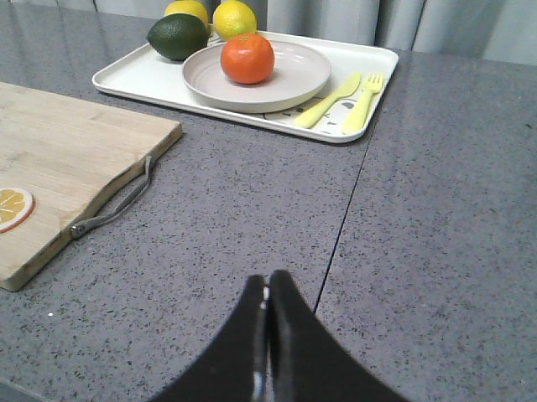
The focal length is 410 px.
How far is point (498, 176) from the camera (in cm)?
41.6
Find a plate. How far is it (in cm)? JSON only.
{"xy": [300, 73], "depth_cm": 58.5}
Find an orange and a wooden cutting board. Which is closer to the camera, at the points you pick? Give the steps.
Orange: at (247, 59), depth ≈ 52.5 cm
Wooden cutting board: at (71, 151), depth ≈ 43.0 cm
Depths: 43.0 < 52.5
Answer: wooden cutting board
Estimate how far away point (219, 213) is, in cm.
37.8
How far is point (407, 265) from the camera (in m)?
0.330
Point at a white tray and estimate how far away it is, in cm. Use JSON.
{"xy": [143, 75], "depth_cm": 59.6}
